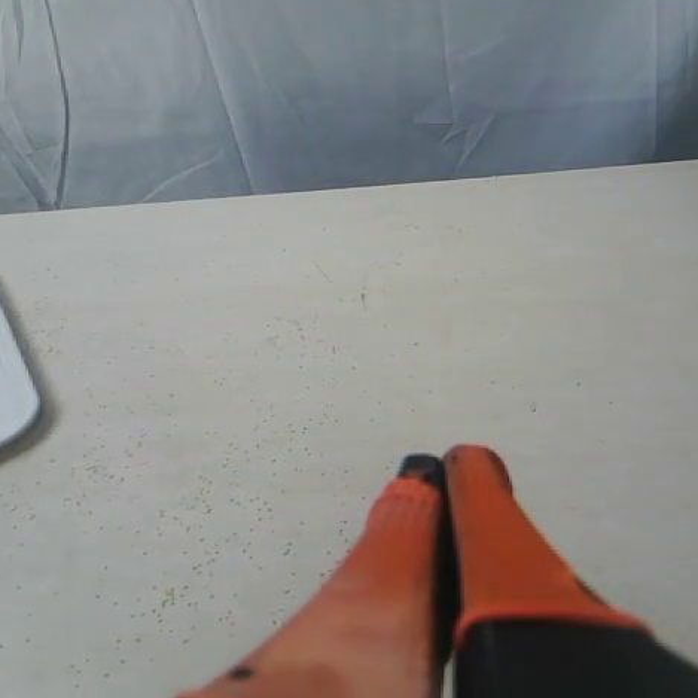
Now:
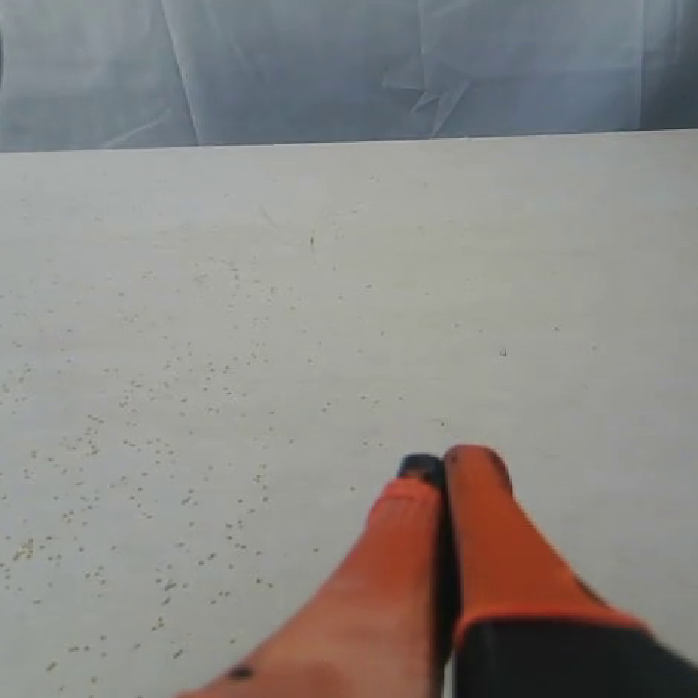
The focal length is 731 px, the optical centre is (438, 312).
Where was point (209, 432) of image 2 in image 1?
[297, 490]
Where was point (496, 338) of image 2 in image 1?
[527, 394]
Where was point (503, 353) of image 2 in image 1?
[534, 409]
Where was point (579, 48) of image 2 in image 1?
[596, 80]
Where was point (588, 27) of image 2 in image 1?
[604, 62]
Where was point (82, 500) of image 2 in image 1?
[205, 554]
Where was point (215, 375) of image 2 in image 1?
[295, 436]
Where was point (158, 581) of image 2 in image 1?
[273, 622]
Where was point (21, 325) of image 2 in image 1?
[130, 391]
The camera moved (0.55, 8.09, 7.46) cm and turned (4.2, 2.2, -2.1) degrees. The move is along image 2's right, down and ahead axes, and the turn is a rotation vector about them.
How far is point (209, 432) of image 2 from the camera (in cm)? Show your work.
Same point in image 1: (297, 490)
Lens distortion: small
Without the rotation = (297, 490) rotated by (-4.2, -2.2, 2.1) degrees = (257, 544)
Shift in y = 544 − 432 = 112 px
Pixels from centre = 544 − 312 = 232 px
Depth = (focal length × move down − pixels from centre × move ahead) ÷ shift = (731 × 8.09 − 232 × 7.46) ÷ 112 = (5913.79 − 1730.72) ÷ 112 = 4183.07 ÷ 112 = 37.3 cm
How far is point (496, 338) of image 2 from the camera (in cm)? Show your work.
Same point in image 1: (527, 394)
Lens distortion: small
Without the rotation = (527, 394) rotated by (-4.2, -2.2, 2.1) degrees = (495, 451)
Shift in y = 451 − 338 = 113 px
Pixels from centre = 451 − 312 = 139 px
Depth = (focal length × move down − pixels from centre × move ahead) ÷ shift = (731 × 8.09 − 139 × 7.46) ÷ 113 = (5913.79 − 1036.94) ÷ 113 = 4876.85 ÷ 113 = 43.2 cm
